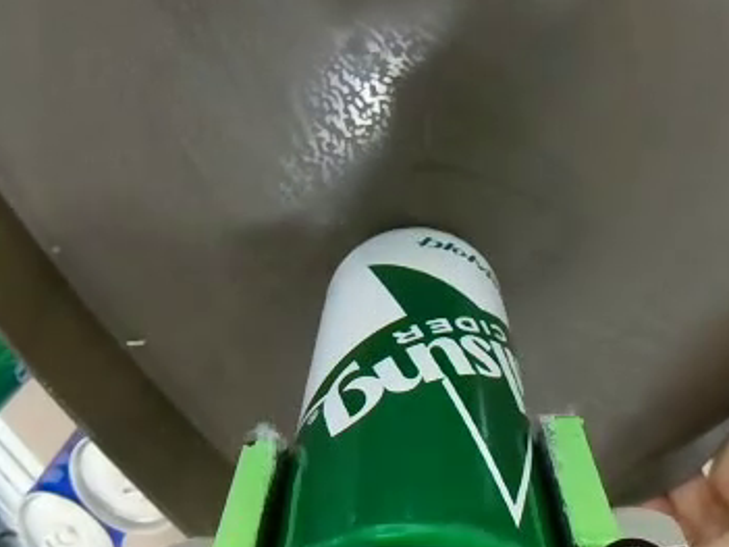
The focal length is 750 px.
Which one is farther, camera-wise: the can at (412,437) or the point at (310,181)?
point at (310,181)

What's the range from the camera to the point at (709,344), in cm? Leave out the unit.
25.3

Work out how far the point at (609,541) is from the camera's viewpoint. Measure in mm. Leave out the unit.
106

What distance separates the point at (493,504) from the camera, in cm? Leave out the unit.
10.8

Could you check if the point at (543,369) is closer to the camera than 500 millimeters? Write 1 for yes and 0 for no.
1

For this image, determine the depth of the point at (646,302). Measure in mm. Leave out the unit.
250

